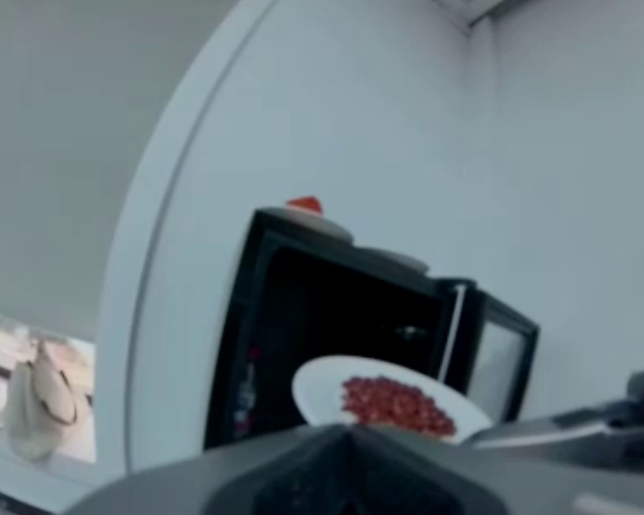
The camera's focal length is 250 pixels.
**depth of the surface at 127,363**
Around 52.1 centimetres.

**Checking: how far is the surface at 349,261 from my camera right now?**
Around 34.6 centimetres.

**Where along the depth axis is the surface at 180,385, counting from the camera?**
Around 55.4 centimetres.

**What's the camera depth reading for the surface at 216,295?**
Around 61.1 centimetres.

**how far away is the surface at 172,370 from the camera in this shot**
Around 55.4 centimetres.

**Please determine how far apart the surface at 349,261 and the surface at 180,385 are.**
Around 54.4 centimetres.

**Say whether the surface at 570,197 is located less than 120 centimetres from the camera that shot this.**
Yep.

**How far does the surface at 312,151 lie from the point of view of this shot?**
Around 73.5 centimetres.

